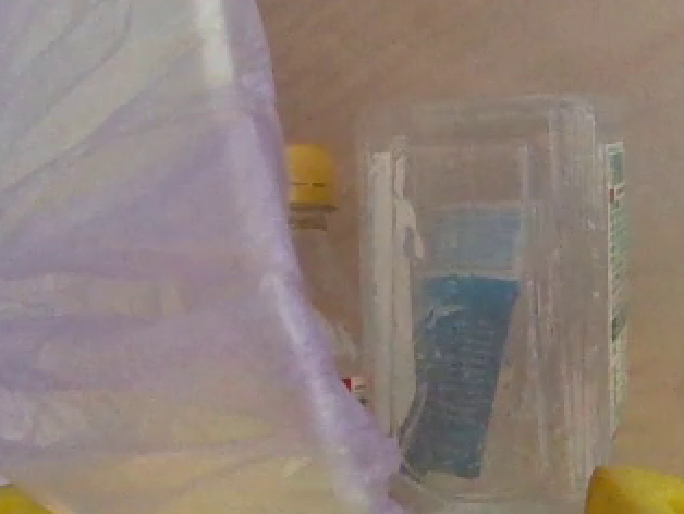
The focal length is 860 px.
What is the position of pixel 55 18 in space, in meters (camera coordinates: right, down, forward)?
(-0.030, -0.025, 0.088)

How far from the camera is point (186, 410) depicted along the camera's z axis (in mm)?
75

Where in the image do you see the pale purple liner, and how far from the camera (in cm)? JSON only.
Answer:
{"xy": [96, 221], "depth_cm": 8.2}

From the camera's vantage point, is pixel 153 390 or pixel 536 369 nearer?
pixel 153 390

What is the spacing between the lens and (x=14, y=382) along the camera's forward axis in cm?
8.8

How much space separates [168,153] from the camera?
0.076 m

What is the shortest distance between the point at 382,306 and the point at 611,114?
135 millimetres

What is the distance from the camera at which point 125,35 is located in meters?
0.081

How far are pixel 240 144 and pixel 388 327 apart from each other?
13.6cm

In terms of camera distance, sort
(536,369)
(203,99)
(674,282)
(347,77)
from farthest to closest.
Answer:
(347,77) > (674,282) > (536,369) > (203,99)

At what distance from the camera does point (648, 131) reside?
0.945 ft

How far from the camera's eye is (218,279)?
0.074 metres

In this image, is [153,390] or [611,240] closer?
[153,390]

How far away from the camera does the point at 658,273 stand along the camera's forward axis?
29.5 centimetres

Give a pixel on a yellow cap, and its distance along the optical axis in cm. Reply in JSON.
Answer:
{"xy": [308, 175], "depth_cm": 24.5}

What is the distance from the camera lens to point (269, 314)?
0.233ft

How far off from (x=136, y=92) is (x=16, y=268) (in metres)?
0.023

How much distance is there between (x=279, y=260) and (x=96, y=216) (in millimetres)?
21

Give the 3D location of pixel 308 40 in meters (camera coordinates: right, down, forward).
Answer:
(-0.012, -0.078, 0.304)
